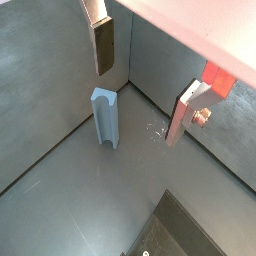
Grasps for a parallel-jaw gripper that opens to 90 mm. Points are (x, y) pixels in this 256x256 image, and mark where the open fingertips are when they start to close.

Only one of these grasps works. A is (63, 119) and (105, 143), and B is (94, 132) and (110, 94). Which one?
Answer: B

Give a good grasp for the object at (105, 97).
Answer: [[81, 112], [129, 111]]

